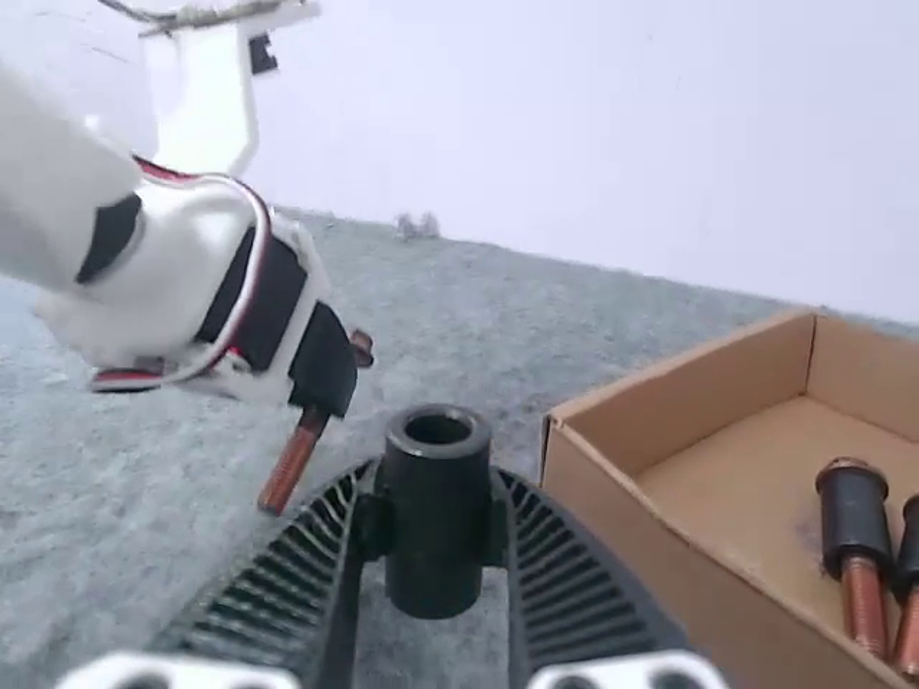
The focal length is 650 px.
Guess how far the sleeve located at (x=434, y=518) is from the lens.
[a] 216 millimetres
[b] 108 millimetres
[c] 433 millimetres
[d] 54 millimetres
[b] 108 millimetres

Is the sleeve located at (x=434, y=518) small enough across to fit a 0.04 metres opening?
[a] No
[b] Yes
[b] Yes

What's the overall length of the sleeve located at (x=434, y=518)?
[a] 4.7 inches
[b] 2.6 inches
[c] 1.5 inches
[c] 1.5 inches

